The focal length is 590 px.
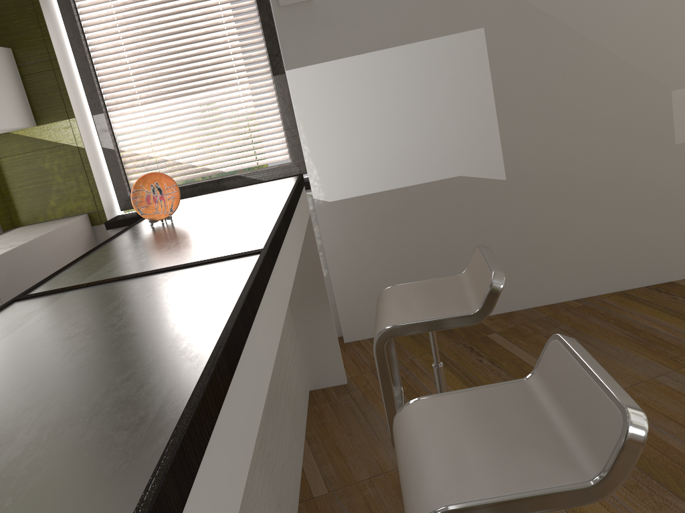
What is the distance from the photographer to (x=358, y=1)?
3154mm

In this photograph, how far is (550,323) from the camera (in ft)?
11.0

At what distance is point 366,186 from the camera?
341cm

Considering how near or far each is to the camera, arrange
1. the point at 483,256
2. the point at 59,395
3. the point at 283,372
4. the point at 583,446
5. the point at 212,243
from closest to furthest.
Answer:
1. the point at 59,395
2. the point at 583,446
3. the point at 212,243
4. the point at 483,256
5. the point at 283,372

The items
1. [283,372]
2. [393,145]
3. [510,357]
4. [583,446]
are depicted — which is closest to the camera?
[583,446]

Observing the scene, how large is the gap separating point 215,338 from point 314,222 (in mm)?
2664

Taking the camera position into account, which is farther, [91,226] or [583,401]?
[91,226]

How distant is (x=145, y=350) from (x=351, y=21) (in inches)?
105

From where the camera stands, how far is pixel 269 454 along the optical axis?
1.96 metres

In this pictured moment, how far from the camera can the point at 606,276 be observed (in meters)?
3.57

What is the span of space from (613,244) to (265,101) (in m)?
2.25

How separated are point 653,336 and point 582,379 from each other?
6.93 ft

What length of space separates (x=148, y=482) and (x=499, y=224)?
3.13 metres

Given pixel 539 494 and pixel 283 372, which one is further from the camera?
pixel 283 372

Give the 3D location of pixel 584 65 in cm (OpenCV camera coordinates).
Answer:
(133, -105, 325)

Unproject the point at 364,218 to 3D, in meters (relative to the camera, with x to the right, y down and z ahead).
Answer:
(0.13, -0.22, 3.46)

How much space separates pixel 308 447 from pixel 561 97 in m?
2.30

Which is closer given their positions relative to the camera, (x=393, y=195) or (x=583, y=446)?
(x=583, y=446)

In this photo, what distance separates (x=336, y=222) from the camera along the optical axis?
3469 mm

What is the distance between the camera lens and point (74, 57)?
11.4 feet

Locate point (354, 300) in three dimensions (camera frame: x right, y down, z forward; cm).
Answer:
(7, 27, 359)

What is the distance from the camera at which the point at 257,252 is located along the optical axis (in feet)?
4.75

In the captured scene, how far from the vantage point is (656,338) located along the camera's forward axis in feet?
9.68
